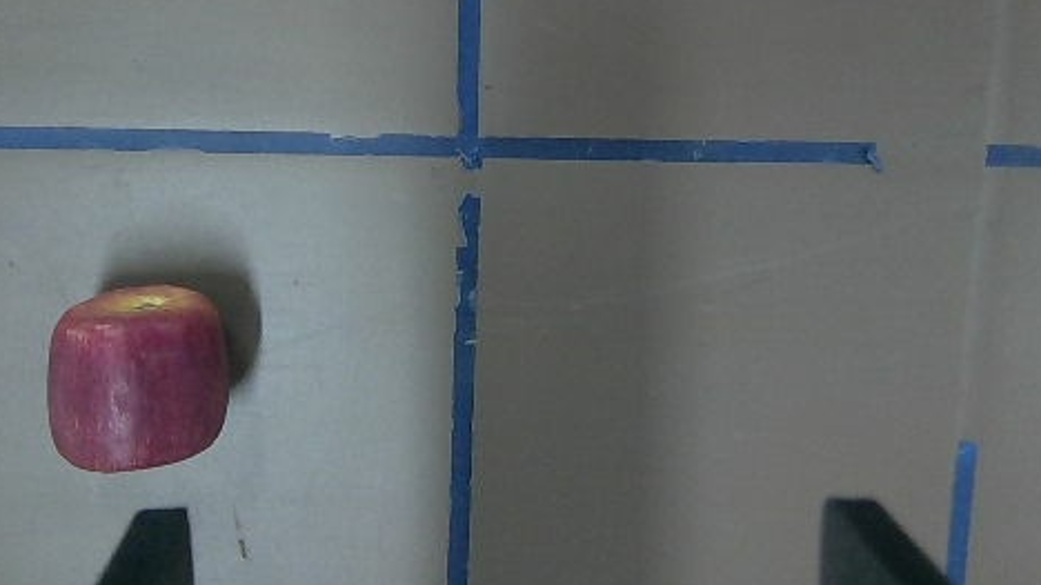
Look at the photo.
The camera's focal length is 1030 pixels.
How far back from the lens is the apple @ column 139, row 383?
411 millimeters
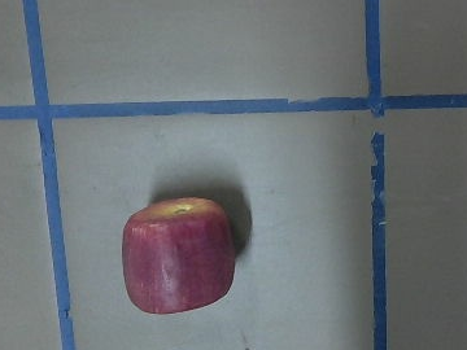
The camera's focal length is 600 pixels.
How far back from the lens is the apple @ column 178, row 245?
383 millimeters
